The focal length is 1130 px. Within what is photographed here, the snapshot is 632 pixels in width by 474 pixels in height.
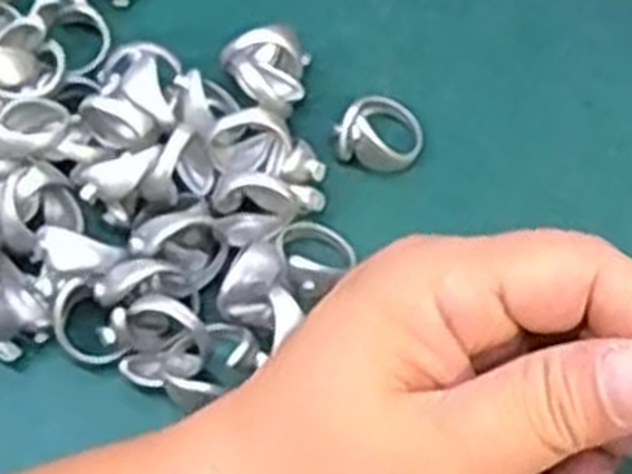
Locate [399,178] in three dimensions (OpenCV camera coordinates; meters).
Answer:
(0.026, -0.018, 0.346)

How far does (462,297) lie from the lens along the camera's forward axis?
229 millimetres

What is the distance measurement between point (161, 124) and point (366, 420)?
0.476 feet

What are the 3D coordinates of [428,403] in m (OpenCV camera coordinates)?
(0.023, 0.033, 0.226)

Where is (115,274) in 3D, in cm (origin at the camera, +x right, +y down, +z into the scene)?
(-5.5, 1.0, 32.0)

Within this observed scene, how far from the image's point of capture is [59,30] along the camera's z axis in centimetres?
38.0

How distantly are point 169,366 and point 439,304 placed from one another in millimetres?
114

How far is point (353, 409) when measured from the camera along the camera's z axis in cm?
22.7

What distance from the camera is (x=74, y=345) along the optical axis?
32.5 centimetres

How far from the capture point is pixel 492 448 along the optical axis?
222 mm

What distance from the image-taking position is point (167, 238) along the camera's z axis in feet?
1.05

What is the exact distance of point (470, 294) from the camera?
229 mm

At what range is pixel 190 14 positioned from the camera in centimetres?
38.2

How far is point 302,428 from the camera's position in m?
0.23
